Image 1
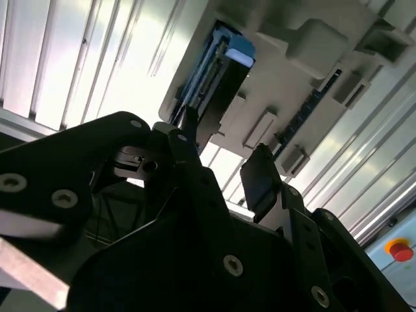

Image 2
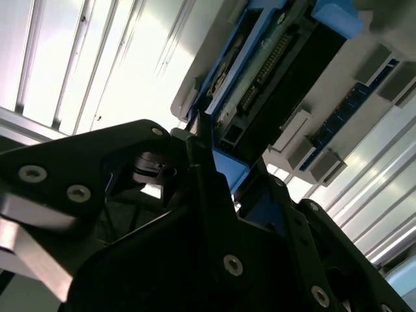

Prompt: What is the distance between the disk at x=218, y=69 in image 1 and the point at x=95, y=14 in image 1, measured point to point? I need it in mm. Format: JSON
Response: {"estimate_mm": 203}

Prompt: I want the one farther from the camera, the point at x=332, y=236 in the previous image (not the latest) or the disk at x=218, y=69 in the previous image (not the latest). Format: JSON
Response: {"estimate": "disk at x=218, y=69 in the previous image (not the latest)"}

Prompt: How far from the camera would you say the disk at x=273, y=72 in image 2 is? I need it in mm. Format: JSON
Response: {"estimate_mm": 107}

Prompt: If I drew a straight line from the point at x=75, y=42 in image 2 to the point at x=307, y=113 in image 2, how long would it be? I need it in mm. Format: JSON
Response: {"estimate_mm": 242}

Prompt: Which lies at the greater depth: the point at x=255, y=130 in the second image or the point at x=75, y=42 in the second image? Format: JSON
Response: {"estimate": "point at x=75, y=42 in the second image"}

